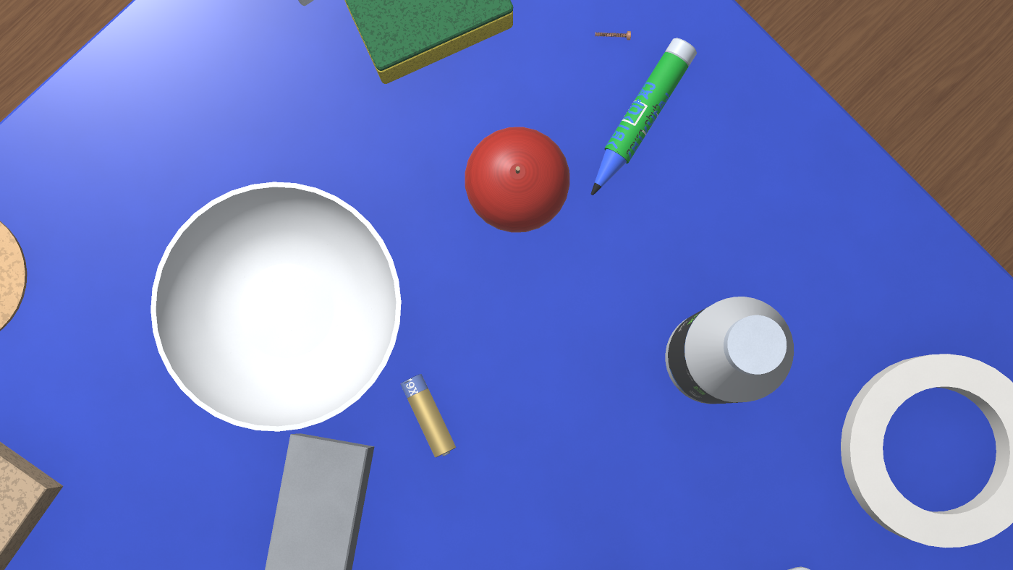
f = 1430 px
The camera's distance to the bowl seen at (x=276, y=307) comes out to 87.9 cm.
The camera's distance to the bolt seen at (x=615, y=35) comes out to 89.5 cm.
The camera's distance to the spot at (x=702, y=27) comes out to 89.9 cm.
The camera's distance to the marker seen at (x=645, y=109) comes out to 87.6 cm.
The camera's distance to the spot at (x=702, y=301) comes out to 88.3 cm.
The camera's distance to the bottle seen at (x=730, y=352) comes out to 72.0 cm.
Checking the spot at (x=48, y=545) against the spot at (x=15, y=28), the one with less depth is the spot at (x=48, y=545).
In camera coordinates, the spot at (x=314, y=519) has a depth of 82.8 cm.
